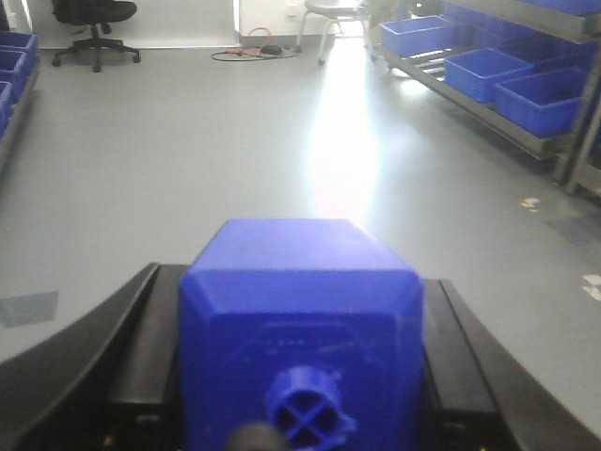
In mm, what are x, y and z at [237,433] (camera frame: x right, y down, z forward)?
(-10, 33, 75)

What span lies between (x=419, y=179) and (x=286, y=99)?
119.3 cm

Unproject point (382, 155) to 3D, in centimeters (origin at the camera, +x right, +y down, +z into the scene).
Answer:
(42.5, -36.3, 242.2)

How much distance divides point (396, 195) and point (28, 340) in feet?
4.936

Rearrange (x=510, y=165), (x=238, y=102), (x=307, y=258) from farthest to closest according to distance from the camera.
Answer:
(x=238, y=102), (x=510, y=165), (x=307, y=258)

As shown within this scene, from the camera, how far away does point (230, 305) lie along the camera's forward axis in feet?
0.252

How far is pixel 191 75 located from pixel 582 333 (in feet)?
9.313

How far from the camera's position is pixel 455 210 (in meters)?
2.031

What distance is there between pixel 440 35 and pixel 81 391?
3509 millimetres

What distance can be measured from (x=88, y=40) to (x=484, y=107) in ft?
9.196

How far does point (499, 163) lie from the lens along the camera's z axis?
241.7cm

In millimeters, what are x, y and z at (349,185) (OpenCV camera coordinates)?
(226, -188, 2153)

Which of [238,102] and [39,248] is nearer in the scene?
[39,248]

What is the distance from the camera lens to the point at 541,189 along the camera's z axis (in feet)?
7.268

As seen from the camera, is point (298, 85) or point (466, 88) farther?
point (298, 85)

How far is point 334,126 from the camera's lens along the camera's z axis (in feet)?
8.830

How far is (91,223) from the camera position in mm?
1788

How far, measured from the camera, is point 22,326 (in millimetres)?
1368

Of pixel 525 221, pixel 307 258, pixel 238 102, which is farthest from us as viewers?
pixel 238 102

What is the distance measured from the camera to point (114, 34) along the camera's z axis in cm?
367.5

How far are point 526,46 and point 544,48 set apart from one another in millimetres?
97

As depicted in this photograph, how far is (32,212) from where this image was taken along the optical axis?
6.013 feet

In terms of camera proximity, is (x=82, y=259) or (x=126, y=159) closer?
(x=82, y=259)
